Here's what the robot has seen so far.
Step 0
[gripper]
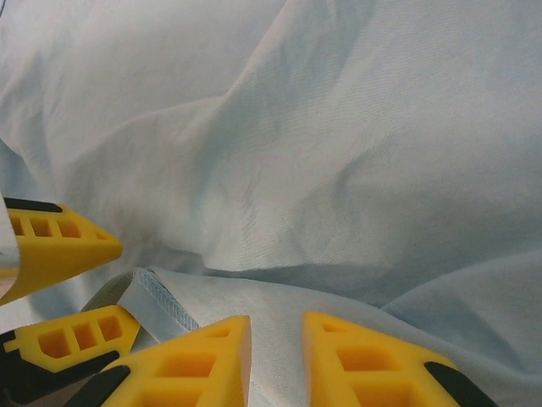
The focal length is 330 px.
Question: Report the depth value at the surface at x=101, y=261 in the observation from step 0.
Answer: 177 mm

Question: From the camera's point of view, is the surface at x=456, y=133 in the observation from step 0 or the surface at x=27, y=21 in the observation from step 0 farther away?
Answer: The surface at x=27, y=21 in the observation from step 0

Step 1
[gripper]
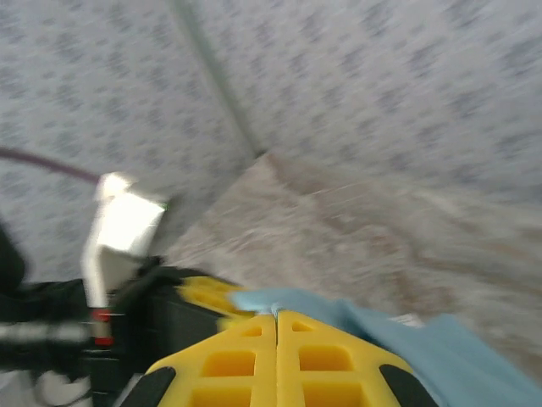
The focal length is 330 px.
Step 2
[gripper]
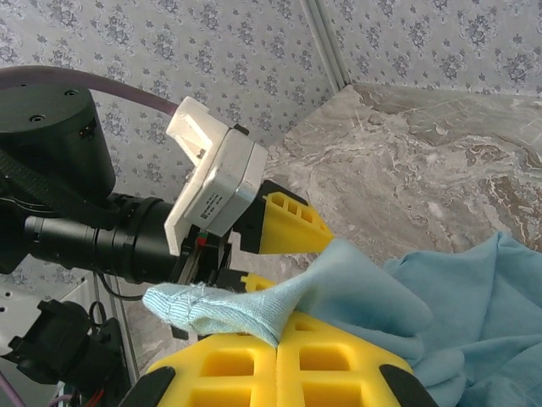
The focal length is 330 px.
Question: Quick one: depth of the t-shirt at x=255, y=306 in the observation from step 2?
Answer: 75 mm

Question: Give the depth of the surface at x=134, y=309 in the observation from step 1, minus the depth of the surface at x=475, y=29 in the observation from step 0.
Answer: 52 mm

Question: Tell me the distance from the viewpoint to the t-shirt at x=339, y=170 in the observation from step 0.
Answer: 143 mm

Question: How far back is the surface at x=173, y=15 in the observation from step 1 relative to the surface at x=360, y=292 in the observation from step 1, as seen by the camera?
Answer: 192 mm

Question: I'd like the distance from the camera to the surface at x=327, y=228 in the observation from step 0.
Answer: 140 mm

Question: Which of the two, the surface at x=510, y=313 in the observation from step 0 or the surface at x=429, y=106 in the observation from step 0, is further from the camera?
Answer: The surface at x=429, y=106 in the observation from step 0

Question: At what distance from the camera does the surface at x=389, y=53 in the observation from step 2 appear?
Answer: 706 mm

